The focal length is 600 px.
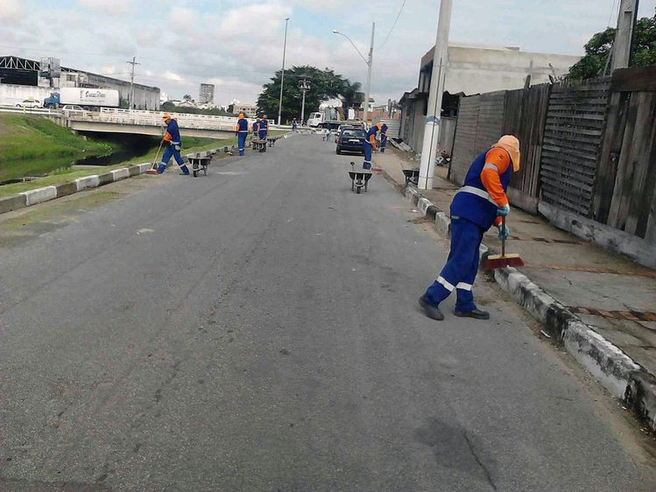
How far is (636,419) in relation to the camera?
3.96m

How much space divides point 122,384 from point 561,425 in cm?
285

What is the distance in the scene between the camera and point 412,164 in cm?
2600

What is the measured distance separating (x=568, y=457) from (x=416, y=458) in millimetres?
902

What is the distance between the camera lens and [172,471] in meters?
3.03

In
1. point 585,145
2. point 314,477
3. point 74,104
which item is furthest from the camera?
point 74,104

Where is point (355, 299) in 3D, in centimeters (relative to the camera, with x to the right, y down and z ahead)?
(28, 55, 611)

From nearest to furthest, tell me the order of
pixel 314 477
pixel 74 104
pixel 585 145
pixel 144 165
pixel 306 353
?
pixel 314 477, pixel 306 353, pixel 585 145, pixel 144 165, pixel 74 104

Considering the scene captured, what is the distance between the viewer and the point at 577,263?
7.86 m

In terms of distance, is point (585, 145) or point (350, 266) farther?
point (585, 145)

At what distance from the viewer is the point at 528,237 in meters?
9.44

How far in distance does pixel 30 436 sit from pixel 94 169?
16258 mm

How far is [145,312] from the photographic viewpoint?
17.5 ft

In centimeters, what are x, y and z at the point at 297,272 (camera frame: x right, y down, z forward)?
(-36, 31, 698)

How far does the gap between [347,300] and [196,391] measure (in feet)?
8.02

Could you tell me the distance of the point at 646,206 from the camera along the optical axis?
7571 millimetres

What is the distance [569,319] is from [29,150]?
129 ft

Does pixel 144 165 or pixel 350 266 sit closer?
pixel 350 266

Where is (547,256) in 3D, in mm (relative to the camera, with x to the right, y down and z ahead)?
(3009, 150, 8177)

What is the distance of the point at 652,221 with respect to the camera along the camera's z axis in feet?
24.4

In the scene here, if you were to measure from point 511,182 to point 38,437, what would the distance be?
36.4ft

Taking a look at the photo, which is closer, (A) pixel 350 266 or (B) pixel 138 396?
(B) pixel 138 396

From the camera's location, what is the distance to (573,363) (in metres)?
4.88
